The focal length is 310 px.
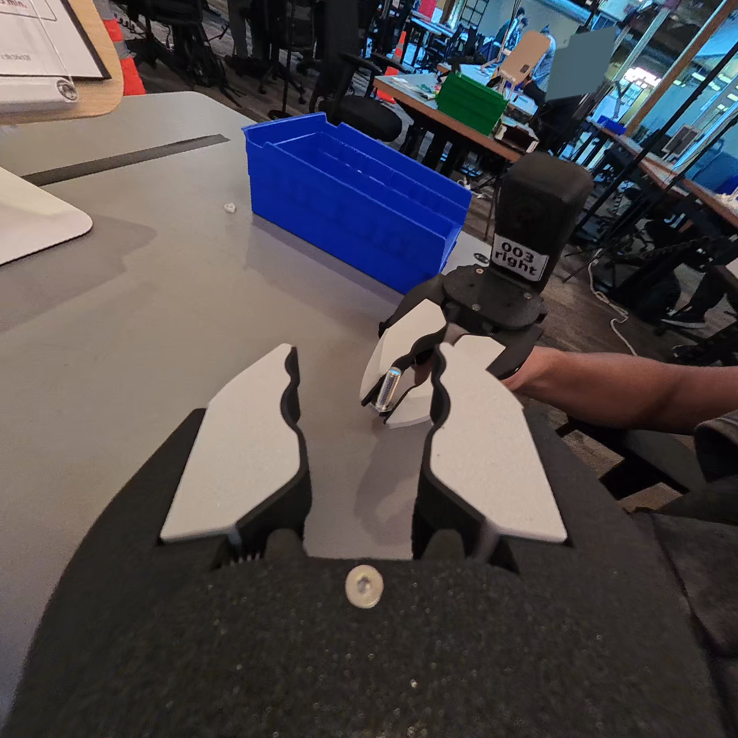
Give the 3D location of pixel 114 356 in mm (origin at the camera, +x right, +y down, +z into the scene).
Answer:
(-212, -10, 261)

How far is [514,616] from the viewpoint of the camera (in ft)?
0.15

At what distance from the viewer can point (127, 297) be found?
0.987ft

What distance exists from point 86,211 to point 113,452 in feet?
1.00

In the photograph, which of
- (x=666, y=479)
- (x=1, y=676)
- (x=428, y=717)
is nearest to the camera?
(x=428, y=717)

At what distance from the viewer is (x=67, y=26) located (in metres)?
0.25

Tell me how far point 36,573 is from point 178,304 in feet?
0.74

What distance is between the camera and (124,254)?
0.33 m

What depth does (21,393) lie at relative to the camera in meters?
0.22

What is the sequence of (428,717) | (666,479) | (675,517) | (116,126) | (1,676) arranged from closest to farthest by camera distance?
(428,717), (1,676), (675,517), (666,479), (116,126)

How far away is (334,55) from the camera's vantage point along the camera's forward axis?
1674 millimetres

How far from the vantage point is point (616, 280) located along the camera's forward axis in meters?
2.80

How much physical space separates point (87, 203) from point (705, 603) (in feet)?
2.31

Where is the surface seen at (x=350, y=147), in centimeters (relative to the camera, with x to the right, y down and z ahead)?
(-3.2, -37.2, 52.4)

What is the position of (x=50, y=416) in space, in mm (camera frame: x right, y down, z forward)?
(-225, 33, 221)

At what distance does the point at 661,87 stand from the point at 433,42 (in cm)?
336.7

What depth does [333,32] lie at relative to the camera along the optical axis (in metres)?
1.63

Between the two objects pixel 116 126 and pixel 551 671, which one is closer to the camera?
pixel 551 671

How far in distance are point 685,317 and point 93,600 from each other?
3582mm

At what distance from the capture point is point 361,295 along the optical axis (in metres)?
0.42

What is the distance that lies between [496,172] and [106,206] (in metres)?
1.77

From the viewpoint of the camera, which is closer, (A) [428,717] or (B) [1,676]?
(A) [428,717]
